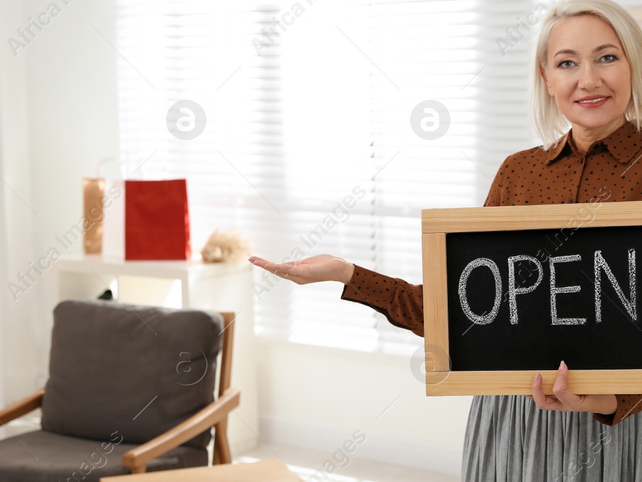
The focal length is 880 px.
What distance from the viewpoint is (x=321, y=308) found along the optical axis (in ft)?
14.3

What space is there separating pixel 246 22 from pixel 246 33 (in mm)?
52

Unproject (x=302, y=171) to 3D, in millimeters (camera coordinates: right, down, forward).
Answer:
(-93, -343, 4379)

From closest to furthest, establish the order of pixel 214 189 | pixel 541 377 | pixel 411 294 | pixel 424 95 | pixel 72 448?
1. pixel 541 377
2. pixel 411 294
3. pixel 72 448
4. pixel 424 95
5. pixel 214 189

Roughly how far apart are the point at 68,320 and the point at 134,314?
28cm

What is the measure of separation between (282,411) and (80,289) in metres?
1.24

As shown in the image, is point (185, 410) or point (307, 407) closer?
point (185, 410)

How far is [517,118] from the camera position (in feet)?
12.4

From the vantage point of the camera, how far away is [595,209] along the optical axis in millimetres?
1461

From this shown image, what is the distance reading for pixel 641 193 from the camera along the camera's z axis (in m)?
1.61

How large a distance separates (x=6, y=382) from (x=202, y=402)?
2.56m

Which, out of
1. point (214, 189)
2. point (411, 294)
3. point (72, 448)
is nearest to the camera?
point (411, 294)

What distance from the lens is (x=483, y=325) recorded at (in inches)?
60.0

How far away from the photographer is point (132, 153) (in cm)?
499

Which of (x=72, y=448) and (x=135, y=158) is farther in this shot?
(x=135, y=158)

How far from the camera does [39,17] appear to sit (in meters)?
5.19

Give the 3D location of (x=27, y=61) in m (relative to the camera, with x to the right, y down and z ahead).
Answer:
(-1.75, -1.07, 5.23)

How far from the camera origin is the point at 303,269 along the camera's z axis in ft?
5.65

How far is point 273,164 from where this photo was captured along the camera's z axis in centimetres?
447

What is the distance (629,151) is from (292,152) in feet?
9.39

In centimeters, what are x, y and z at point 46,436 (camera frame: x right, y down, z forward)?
(-99, 70, 315)

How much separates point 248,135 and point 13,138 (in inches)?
62.1

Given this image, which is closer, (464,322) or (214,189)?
(464,322)
